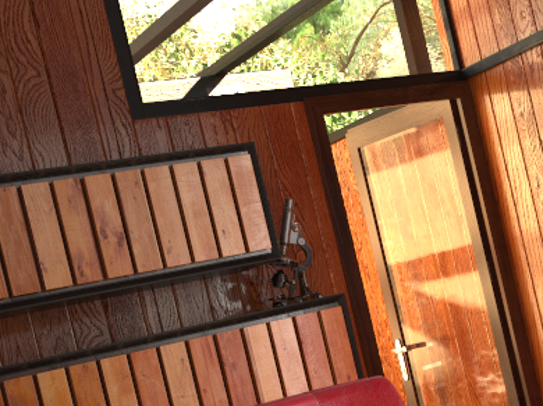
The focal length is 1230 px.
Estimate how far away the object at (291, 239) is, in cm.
413.6
